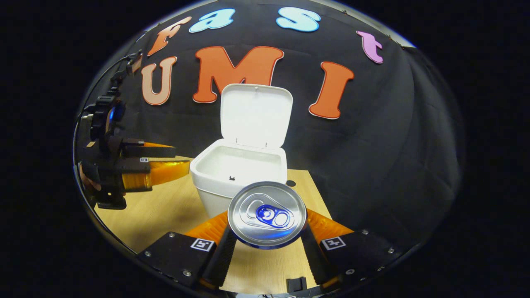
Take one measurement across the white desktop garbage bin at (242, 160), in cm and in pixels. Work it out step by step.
Physical size ≈ 21.3 cm
Opposite edges: (205, 148), (285, 154)
Apparent size = √((285 - 205)² + (154 - 148)²) = 80 px
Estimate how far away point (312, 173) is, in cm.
73.7
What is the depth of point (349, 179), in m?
0.63
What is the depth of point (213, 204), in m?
0.26
